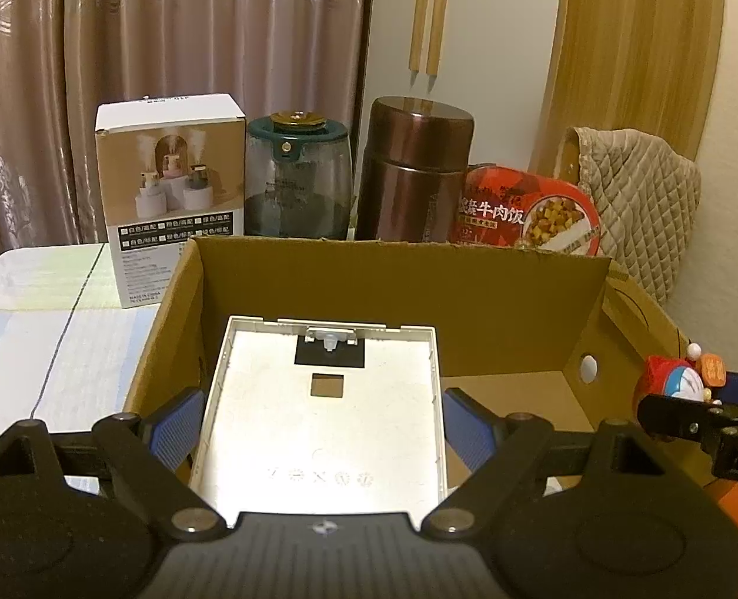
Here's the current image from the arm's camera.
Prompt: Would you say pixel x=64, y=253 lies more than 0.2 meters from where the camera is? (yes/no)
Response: yes

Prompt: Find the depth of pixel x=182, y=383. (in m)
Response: 0.221 meters

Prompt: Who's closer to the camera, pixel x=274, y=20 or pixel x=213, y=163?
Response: pixel x=213, y=163

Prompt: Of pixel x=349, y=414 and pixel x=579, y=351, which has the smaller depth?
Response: pixel x=349, y=414

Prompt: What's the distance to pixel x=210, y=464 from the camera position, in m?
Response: 0.132 meters

